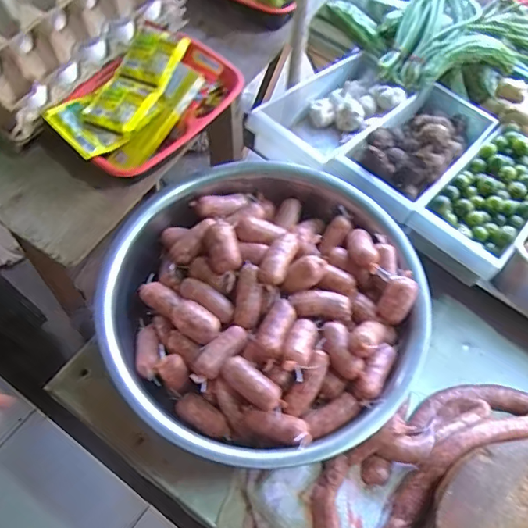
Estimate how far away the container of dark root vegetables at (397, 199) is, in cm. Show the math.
Opposite edges: (460, 98), (366, 195)
Real span ≈ 19.0 cm
Span in the image = √((460 − 366)² + (195 − 98)²) = 135 px
Focal length ≈ 480 px
Depth = focal length × real span ÷ span in the image = 480 × 19.0 ÷ 135 = 67.6 cm
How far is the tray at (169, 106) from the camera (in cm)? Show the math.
Opposite edges: (81, 157), (210, 49)
Real span ≈ 20.4 cm
Span in the image = √((210 − 81)² + (157 − 49)²) = 168 px
Depth = focal length × real span ÷ span in the image = 480 × 20.4 ÷ 168 = 58.3 cm
